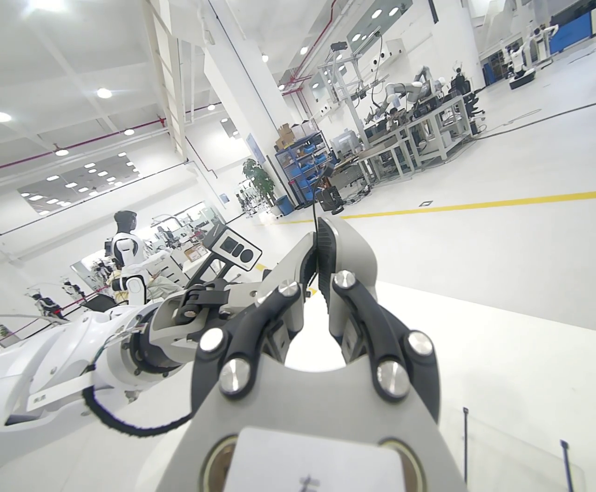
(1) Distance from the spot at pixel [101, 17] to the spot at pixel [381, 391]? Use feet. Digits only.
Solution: 19.7
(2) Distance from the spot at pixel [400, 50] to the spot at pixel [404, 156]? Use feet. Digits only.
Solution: 11.2
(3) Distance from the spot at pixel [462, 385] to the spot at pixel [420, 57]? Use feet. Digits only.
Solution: 22.0
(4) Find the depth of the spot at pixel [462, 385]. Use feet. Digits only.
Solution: 0.9
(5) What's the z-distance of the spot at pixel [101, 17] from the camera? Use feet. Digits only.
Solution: 11.0
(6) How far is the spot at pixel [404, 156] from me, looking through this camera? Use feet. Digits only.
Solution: 11.8
